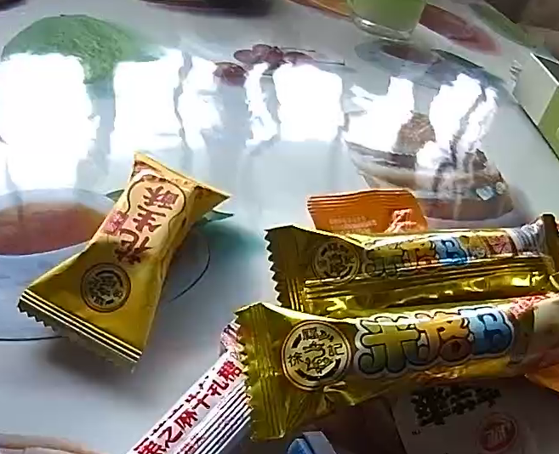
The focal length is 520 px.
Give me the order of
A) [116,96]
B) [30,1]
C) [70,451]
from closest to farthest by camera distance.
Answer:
[70,451]
[116,96]
[30,1]

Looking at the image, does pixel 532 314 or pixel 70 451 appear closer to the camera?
pixel 70 451

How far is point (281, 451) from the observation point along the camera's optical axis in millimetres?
137

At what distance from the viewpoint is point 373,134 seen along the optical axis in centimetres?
26.0

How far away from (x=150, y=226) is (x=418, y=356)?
8.7cm

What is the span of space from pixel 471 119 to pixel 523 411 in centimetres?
19.3

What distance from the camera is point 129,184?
0.165 metres

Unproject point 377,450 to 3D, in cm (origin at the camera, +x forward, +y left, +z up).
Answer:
(14.5, -3.2, -6.4)

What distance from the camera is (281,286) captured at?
0.152 m

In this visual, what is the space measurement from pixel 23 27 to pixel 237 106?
147 mm

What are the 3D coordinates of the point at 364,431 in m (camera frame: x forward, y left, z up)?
(0.148, -0.028, -0.059)

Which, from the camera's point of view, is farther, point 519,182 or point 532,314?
point 519,182

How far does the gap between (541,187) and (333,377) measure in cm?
21.4

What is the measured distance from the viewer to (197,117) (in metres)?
0.236

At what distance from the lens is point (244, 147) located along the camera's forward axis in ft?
0.744

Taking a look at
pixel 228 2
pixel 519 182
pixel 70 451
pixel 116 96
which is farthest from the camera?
pixel 228 2

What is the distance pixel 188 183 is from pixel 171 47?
0.465ft

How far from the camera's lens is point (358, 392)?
0.130 m

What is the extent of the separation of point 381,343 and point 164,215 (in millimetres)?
76

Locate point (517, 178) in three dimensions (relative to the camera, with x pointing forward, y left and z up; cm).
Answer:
(27.4, -13.6, 3.1)

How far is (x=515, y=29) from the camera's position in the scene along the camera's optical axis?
499 millimetres

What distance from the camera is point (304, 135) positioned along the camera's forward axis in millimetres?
244

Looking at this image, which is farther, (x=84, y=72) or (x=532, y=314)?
(x=84, y=72)
